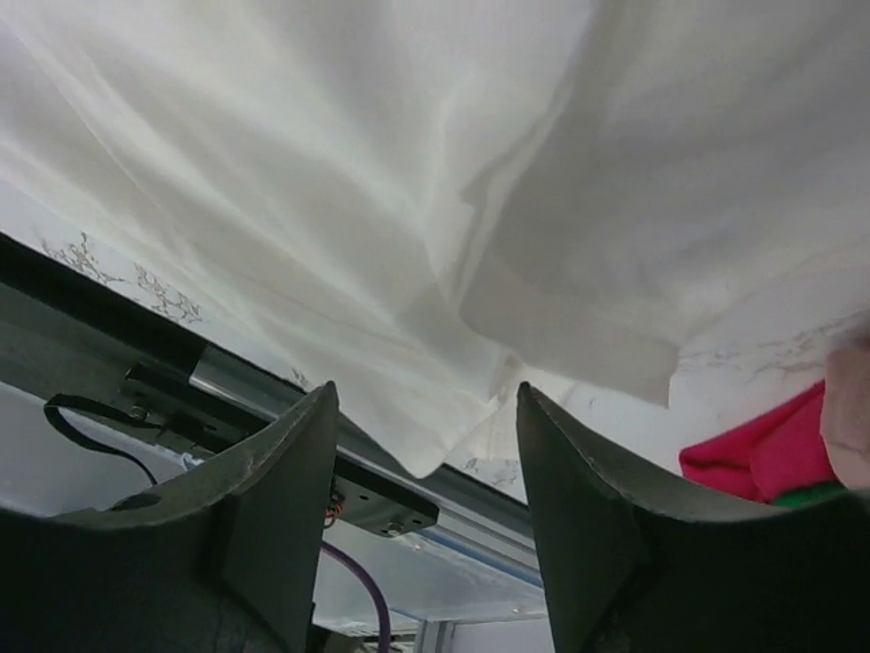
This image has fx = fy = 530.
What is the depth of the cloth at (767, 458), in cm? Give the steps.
True size ≈ 2.8 cm
Edges: (749, 422), (784, 492)
Size in the image = √((784 - 749)² + (492 - 422)²) = 78 px
Depth = focal length · true size / size in the image = 530 · 2.8 / 78 = 19.0 cm
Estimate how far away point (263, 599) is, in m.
0.09
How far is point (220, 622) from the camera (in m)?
0.07
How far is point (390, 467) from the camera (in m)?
0.32
